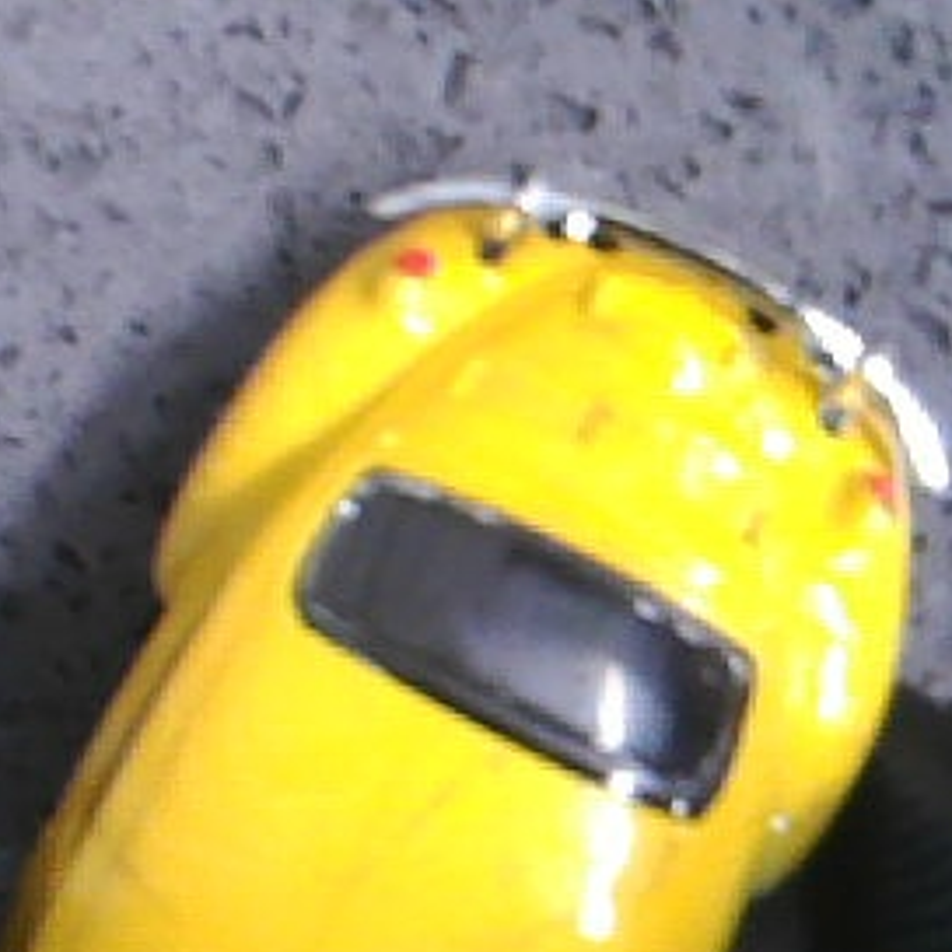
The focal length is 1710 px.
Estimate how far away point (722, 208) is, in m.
0.125
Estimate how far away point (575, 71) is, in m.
0.125
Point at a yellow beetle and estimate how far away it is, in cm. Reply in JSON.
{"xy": [509, 680], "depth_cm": 9.4}
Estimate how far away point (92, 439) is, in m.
0.134
